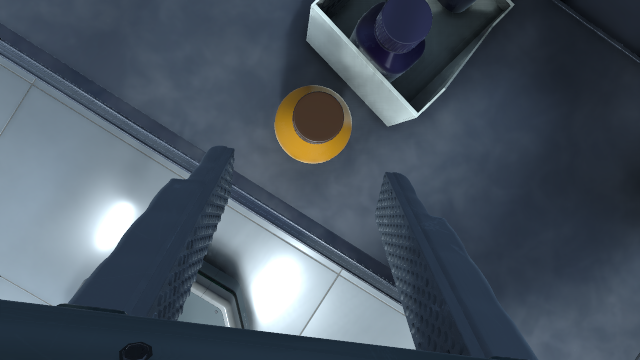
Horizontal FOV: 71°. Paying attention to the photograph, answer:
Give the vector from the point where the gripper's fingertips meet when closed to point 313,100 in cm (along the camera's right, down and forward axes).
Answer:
(0.2, -5.0, 6.5)

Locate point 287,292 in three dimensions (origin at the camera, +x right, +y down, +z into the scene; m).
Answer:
(-0.114, 0.393, 1.561)

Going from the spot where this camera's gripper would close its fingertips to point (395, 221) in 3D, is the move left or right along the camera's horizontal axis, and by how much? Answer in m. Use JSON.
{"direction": "right", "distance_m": 0.035}

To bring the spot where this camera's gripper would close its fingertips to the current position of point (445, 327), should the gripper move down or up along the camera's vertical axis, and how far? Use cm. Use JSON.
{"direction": "down", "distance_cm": 3.6}

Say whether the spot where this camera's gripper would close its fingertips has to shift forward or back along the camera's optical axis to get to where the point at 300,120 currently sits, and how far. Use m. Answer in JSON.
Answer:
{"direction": "forward", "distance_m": 0.065}

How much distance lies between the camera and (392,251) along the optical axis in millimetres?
173

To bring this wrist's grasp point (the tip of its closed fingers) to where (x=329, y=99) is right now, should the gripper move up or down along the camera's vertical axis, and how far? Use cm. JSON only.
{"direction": "up", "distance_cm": 5.1}

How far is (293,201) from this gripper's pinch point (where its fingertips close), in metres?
0.22

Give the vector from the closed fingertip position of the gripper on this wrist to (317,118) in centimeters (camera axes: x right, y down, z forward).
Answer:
(0.5, -3.9, 6.5)

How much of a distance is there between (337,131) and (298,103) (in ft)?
0.10

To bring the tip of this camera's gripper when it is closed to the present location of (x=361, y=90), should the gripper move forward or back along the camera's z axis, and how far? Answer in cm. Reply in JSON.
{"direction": "forward", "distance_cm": 19.2}

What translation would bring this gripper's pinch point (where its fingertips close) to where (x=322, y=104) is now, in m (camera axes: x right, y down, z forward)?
(0.008, -0.048, 0.065)

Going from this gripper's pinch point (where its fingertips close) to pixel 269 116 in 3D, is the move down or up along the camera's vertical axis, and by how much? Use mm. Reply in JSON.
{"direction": "up", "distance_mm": 62}

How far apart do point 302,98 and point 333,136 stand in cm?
3.0

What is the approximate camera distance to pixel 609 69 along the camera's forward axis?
441 millimetres

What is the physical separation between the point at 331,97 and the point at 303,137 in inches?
1.18

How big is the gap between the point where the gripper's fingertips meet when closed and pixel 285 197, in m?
0.22

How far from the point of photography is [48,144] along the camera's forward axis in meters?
1.48

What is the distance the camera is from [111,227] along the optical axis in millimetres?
1510

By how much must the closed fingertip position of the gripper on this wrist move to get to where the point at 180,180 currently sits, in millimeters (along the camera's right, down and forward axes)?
(-43, -1, -52)
